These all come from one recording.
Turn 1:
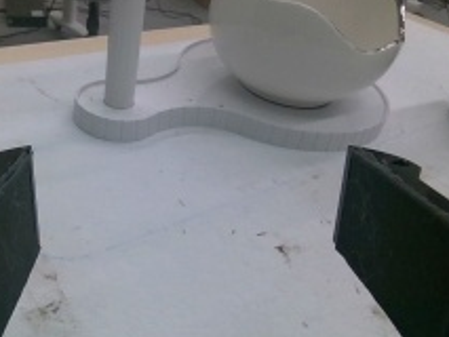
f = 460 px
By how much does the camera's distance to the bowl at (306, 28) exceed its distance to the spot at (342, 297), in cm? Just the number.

6.0

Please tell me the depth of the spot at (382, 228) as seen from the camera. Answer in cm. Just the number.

9.6

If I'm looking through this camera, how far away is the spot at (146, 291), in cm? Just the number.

19.8

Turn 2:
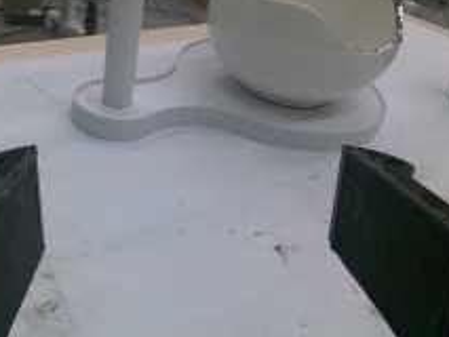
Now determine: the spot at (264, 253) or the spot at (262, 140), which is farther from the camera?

spot at (262, 140)

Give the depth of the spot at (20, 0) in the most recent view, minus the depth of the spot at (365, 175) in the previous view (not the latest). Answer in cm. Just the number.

191.0

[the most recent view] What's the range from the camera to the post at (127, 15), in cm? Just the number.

26.2

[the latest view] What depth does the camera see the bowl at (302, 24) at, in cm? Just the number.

28.3

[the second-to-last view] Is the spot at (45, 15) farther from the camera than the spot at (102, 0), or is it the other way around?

spot at (45, 15)

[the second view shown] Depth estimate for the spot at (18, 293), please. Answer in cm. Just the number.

8.7

